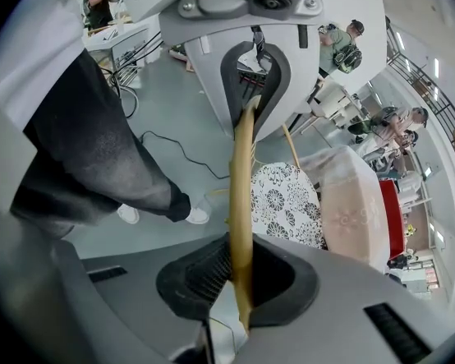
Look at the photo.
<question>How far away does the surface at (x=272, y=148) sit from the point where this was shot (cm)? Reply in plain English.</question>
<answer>Looking through the camera, the surface at (x=272, y=148) is about 117.7 centimeters away.</answer>
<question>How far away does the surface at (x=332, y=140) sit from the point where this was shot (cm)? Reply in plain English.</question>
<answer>In this image, the depth of the surface at (x=332, y=140) is roughly 185.4 centimeters.</answer>
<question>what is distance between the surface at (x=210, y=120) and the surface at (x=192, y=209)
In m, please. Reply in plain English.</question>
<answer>The surface at (x=210, y=120) and the surface at (x=192, y=209) sit about 0.740 meters from each other.</answer>
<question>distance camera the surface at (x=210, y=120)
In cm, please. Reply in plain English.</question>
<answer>The z-distance from the camera to the surface at (x=210, y=120) is 98.7 centimeters.</answer>
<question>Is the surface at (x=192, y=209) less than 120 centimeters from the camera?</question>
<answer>Yes.</answer>
